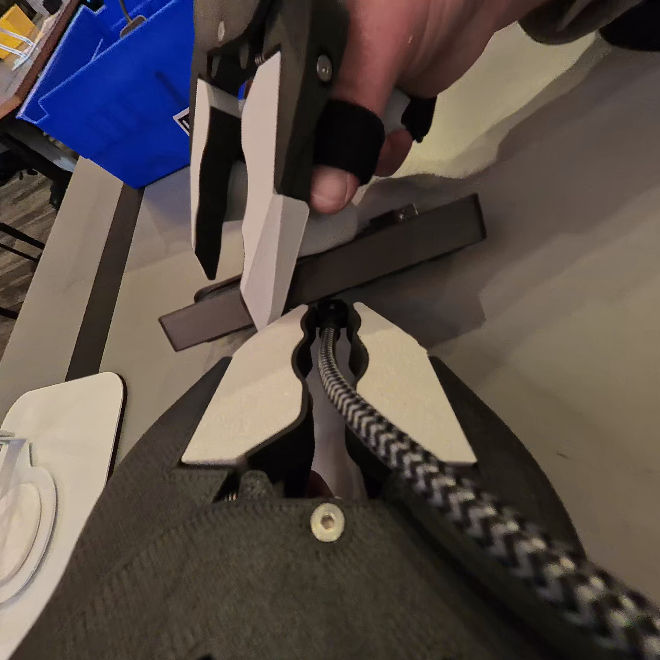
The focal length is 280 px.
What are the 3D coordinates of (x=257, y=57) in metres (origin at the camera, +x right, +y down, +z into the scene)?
(-0.026, -0.098, 0.100)

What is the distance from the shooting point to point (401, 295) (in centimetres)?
17.0

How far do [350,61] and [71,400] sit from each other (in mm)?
320

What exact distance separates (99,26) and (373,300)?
498mm

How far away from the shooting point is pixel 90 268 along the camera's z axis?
1.053 ft

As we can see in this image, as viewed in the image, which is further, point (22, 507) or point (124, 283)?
point (124, 283)

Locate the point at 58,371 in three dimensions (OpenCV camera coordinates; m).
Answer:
(-0.268, 0.041, 0.274)

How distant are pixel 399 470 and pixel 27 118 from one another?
41.7 cm

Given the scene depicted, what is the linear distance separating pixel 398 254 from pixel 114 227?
1.201 feet

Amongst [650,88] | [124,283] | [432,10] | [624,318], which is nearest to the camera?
[432,10]

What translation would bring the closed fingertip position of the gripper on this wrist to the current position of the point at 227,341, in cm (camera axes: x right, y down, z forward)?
(-7.7, 1.9, 6.5)

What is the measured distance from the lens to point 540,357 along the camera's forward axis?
5.22 inches

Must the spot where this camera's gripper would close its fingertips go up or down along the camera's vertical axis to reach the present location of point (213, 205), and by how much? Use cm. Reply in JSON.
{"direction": "up", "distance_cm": 5.9}

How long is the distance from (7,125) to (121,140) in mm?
2145

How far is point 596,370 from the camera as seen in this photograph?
0.123 m

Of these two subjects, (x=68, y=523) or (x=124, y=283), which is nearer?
(x=68, y=523)

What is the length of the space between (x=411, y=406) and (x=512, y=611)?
1.60 inches

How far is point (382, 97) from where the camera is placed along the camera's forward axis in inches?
4.03

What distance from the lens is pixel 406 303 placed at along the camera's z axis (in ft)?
0.547

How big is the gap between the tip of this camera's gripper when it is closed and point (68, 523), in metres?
0.245

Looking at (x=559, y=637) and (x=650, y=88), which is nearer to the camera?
(x=559, y=637)

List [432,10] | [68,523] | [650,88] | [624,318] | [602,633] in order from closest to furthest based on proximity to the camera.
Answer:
[602,633] < [432,10] < [624,318] < [650,88] < [68,523]

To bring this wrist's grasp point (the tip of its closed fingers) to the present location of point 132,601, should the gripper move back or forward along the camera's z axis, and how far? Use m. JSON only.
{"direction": "back", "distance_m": 0.102}

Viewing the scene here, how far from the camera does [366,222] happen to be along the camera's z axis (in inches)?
7.77

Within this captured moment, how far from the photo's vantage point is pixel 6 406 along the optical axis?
0.286 metres

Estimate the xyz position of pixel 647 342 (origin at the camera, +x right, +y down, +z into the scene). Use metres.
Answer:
(0.138, 0.006, 0.120)

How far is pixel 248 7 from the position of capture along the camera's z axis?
89mm
